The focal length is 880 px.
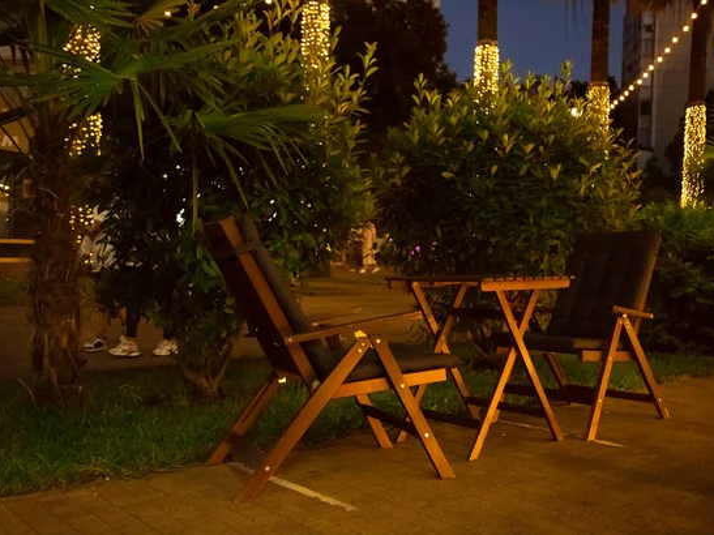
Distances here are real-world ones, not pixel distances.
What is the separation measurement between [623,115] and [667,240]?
58493 millimetres

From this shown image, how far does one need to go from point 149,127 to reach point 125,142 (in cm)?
25

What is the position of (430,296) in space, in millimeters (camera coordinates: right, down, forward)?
(698, 281, 8447)

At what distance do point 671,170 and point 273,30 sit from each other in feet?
152

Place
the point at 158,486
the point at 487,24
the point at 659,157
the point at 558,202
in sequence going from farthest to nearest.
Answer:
the point at 659,157
the point at 487,24
the point at 558,202
the point at 158,486

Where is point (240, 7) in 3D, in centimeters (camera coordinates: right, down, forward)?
(-76, -171, 579)

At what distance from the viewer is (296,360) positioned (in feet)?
15.7

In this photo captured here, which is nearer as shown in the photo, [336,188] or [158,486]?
[158,486]

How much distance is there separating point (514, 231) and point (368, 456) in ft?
9.69

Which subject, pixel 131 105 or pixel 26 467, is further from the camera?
pixel 131 105

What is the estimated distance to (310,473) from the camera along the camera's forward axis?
508 cm

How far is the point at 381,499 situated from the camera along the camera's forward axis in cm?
459

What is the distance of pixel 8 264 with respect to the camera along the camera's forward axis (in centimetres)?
2206

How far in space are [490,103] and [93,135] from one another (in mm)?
3533

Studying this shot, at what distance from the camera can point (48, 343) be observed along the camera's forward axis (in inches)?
243

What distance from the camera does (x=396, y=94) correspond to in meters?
32.2

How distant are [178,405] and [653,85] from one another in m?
65.7

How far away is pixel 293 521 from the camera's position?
4219mm

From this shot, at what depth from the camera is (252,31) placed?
6838 millimetres

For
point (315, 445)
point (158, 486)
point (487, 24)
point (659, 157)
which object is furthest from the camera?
point (659, 157)

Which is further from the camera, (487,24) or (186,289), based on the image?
(487,24)

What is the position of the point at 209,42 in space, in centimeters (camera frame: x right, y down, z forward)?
(-108, -165, 646)

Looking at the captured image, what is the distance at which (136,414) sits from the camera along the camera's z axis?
629 centimetres
